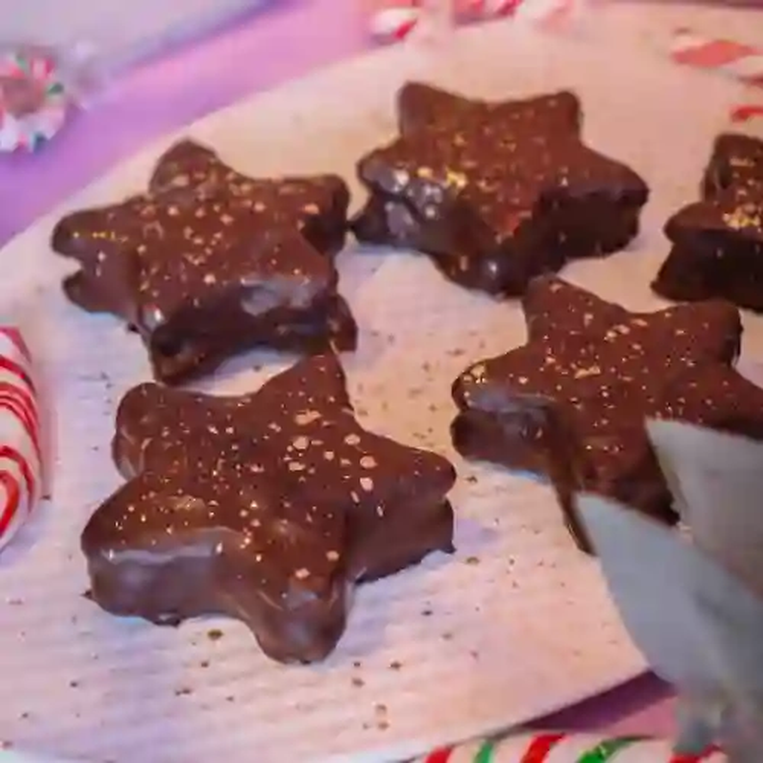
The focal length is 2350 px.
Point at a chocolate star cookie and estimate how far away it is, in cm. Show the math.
Location: (260, 508)
Edges: (86, 527), (449, 490)
Apparent size = √((449 − 86)² + (527 − 490)²) = 365 px
Actual size ≈ 6.0 cm
Depth = focal length × actual size ÷ apparent size = 2350 × 6.0 ÷ 365 = 38.6 cm
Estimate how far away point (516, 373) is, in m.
0.411
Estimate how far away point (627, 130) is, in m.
0.496
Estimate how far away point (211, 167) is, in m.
0.462
